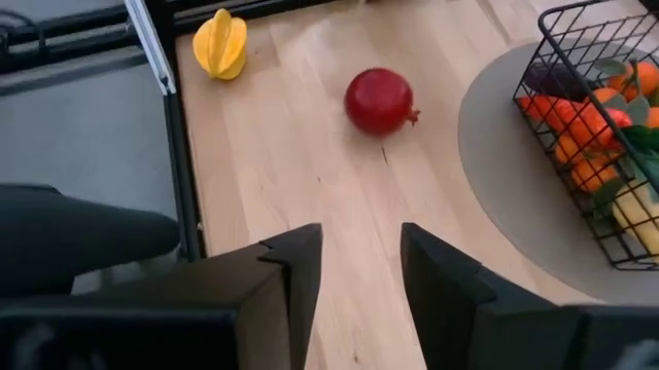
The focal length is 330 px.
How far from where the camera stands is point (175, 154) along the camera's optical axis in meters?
0.427

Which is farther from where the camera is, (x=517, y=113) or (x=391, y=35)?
(x=391, y=35)

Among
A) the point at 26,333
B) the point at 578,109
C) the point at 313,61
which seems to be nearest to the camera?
the point at 26,333

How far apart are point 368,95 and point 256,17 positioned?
0.911 ft

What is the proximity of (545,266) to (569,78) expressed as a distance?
8.44 inches

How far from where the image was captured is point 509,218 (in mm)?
384

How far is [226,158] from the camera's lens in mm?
426

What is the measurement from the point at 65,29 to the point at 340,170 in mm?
479

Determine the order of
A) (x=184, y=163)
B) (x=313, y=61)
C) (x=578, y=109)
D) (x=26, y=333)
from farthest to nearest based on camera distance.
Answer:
1. (x=313, y=61)
2. (x=184, y=163)
3. (x=578, y=109)
4. (x=26, y=333)

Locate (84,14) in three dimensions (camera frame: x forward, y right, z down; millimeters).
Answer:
(514, -378, -264)

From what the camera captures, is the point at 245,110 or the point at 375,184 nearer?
the point at 375,184

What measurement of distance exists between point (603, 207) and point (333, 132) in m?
0.308

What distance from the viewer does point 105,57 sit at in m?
0.506

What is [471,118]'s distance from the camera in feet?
1.445

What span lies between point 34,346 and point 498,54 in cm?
56.9

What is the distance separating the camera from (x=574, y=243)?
37.1cm

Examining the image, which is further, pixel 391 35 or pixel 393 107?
pixel 391 35

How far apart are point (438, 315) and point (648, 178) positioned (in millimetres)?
305

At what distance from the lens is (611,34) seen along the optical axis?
1.637 feet

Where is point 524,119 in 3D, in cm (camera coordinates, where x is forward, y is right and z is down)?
(43.9, 25.9, -8.6)

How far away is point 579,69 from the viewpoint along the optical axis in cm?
47.1

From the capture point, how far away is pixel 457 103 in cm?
45.1

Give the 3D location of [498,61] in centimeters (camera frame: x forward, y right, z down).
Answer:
(48.0, 24.6, -17.9)
